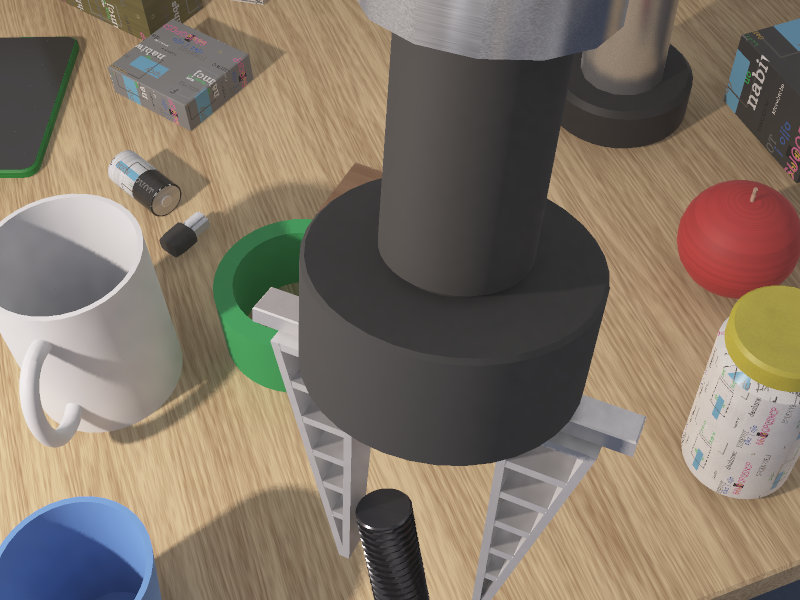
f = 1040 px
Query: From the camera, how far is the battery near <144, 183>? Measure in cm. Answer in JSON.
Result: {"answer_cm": 71.0}
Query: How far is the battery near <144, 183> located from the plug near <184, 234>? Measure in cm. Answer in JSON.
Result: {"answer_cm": 4.9}
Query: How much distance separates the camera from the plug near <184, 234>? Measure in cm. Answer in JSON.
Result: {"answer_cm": 69.6}
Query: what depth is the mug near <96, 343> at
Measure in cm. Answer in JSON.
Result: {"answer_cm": 55.4}
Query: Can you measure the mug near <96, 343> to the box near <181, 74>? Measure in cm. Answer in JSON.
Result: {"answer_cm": 29.6}
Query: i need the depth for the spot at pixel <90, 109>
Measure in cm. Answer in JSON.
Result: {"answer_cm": 79.7}
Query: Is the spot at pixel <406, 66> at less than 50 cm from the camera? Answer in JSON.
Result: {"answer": true}
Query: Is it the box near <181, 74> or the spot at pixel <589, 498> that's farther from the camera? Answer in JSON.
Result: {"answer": "box near <181, 74>"}
